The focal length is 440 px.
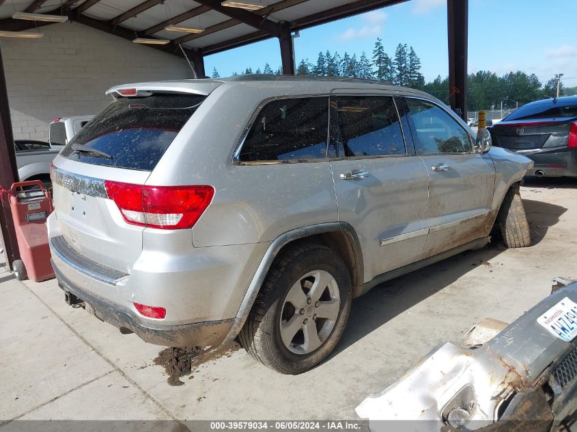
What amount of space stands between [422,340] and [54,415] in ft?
8.04

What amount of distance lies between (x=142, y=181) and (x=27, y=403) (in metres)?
1.67

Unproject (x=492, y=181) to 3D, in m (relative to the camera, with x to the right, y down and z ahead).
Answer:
(2.00, -0.34, 4.33)

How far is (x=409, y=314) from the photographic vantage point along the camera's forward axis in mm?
3625

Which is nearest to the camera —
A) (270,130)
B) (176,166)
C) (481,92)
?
(176,166)

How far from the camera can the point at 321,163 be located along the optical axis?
2.83 m

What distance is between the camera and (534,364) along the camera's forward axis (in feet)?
6.21

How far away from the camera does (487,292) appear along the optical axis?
3.97 m

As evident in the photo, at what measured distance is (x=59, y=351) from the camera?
331cm

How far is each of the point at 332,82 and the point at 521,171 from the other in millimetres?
2754

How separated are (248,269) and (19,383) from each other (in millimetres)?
1854

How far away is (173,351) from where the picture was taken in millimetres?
3174

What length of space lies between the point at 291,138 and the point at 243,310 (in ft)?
3.55

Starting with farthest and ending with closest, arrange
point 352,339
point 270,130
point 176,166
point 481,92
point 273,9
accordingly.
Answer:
point 481,92 → point 273,9 → point 352,339 → point 270,130 → point 176,166

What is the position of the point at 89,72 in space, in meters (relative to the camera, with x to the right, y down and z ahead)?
(-7.42, -5.35, 16.50)

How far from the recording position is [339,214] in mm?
2848

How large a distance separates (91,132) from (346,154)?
5.69 ft

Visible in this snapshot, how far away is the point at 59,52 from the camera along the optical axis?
1583cm

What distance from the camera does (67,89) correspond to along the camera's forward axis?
629 inches

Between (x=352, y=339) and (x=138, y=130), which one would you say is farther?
(x=352, y=339)

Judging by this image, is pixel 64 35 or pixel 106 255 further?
pixel 64 35

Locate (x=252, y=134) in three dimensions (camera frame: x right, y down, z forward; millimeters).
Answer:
(-206, -470, 2559)

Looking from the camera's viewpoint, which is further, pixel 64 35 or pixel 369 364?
pixel 64 35
